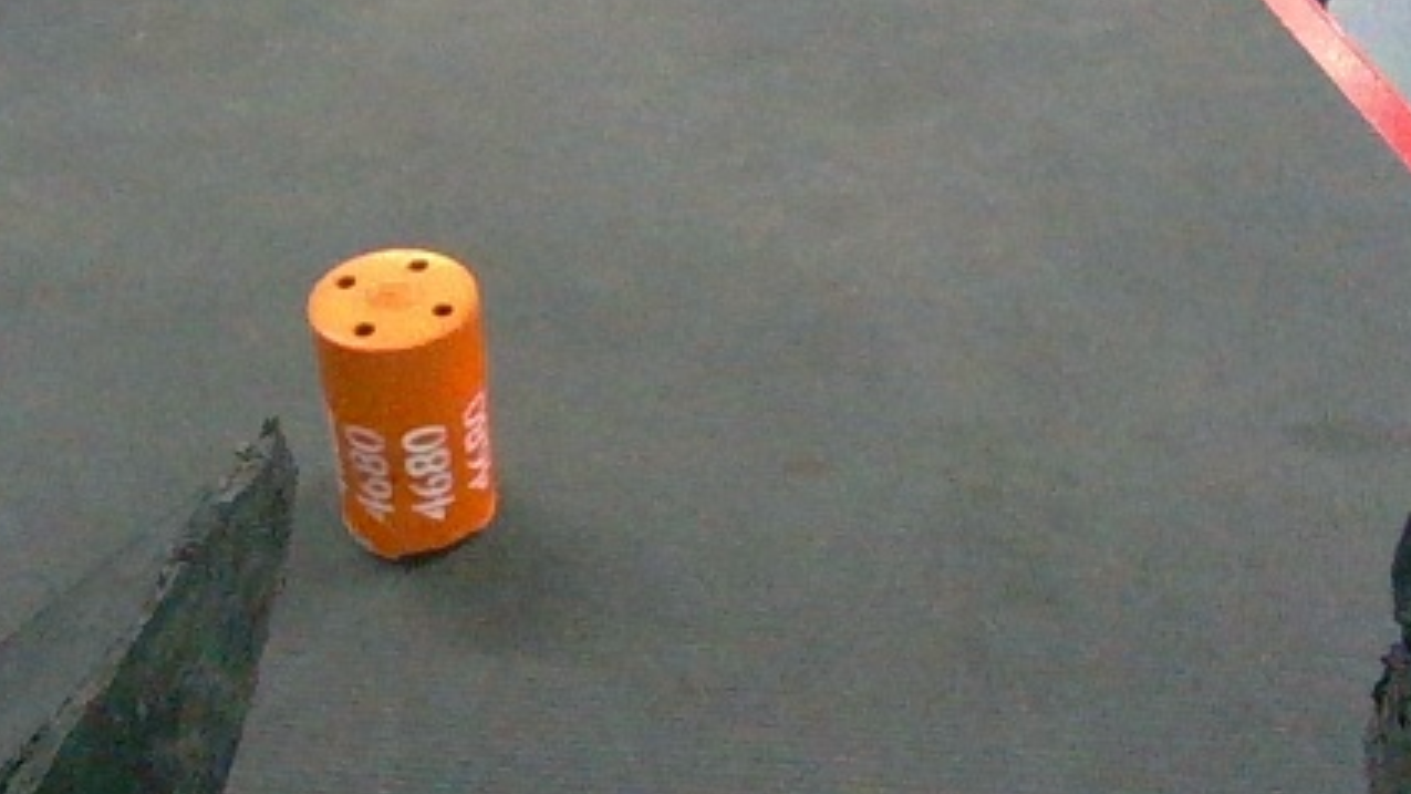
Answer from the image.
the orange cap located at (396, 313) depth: 35.2 centimeters
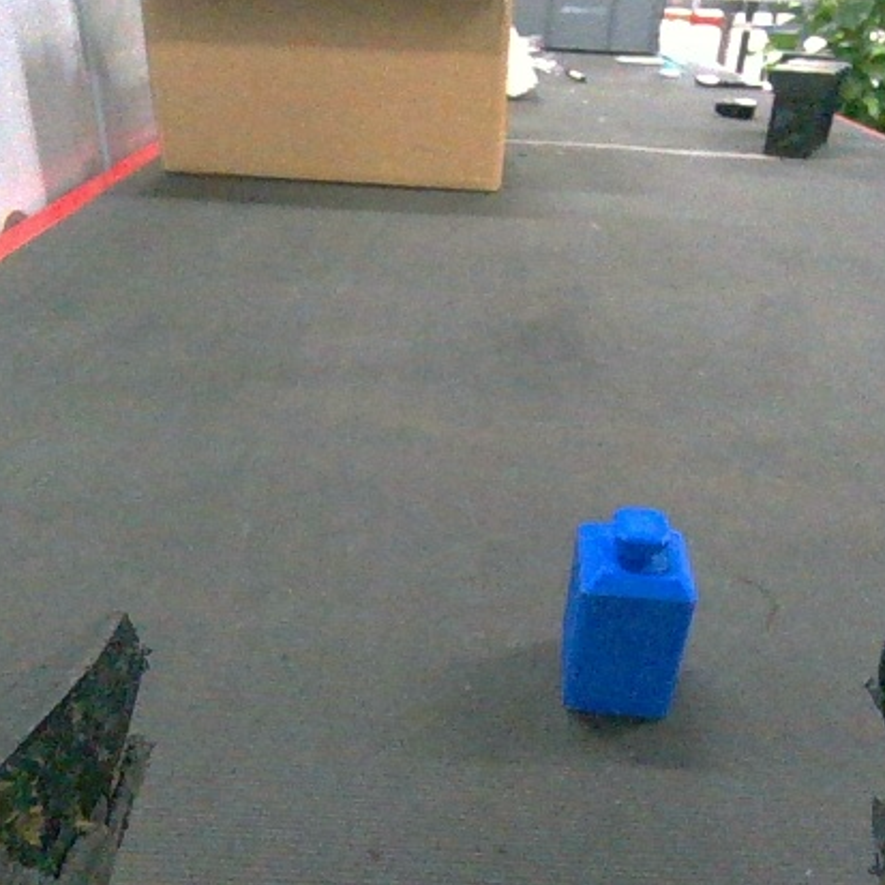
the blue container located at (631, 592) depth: 34.3 centimeters
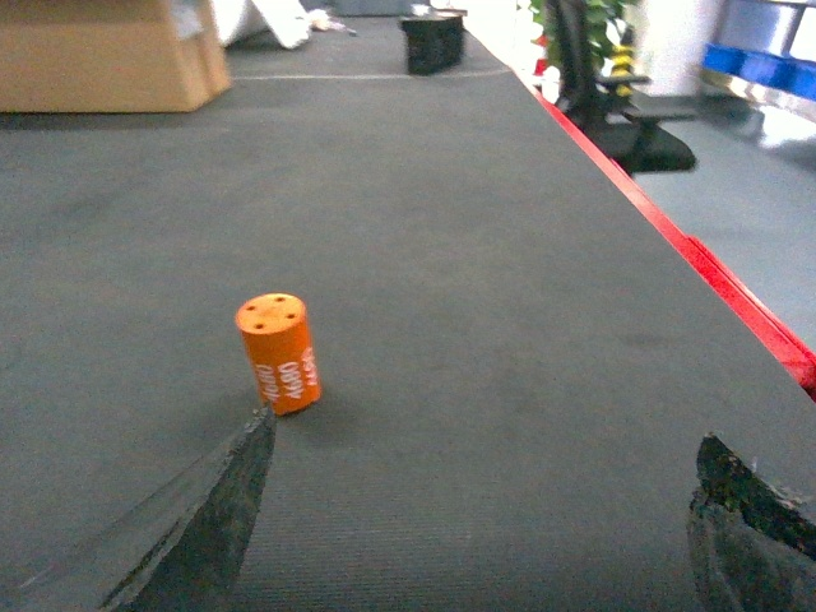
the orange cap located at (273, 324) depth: 33.3 centimeters
